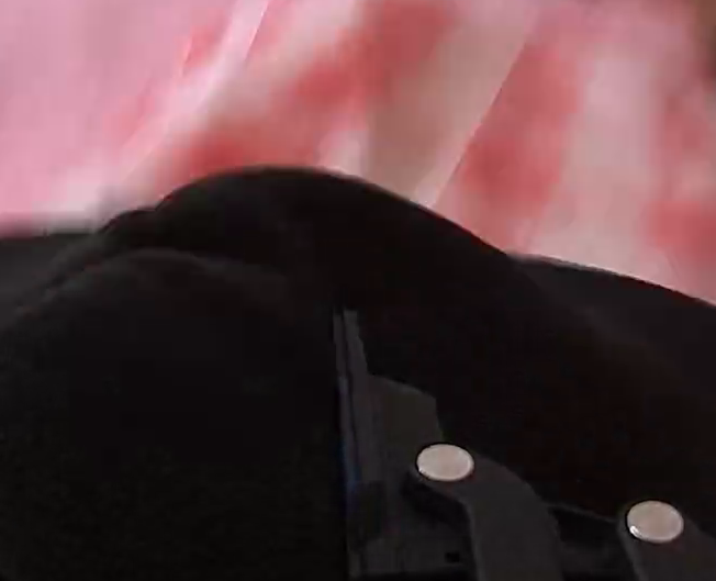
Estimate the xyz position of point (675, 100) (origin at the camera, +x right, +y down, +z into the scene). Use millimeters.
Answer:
(260, -143, 490)

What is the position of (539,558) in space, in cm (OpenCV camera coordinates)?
(2.1, 3.2, 7.3)

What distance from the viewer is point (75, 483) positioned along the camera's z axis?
0.081 meters

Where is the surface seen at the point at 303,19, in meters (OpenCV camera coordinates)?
(-0.038, -0.191, 0.453)

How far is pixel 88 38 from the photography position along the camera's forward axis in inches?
23.63

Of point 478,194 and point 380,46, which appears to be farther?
point 380,46

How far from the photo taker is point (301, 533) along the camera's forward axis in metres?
0.085

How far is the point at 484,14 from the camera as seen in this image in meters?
0.542

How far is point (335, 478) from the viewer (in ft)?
0.308

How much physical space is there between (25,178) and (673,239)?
0.431 meters

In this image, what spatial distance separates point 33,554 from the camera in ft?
0.237

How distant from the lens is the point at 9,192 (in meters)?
0.429

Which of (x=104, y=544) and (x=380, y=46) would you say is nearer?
(x=104, y=544)

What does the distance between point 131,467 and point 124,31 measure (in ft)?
2.099

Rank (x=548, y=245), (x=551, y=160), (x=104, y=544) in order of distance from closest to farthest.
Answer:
(x=104, y=544) < (x=548, y=245) < (x=551, y=160)

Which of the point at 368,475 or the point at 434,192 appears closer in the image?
the point at 368,475

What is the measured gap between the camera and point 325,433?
10.1 centimetres

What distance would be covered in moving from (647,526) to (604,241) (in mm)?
293

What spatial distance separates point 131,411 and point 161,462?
11 millimetres

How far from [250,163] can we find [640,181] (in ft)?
0.795

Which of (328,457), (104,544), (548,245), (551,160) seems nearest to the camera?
(104,544)

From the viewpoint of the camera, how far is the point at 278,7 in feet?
1.769
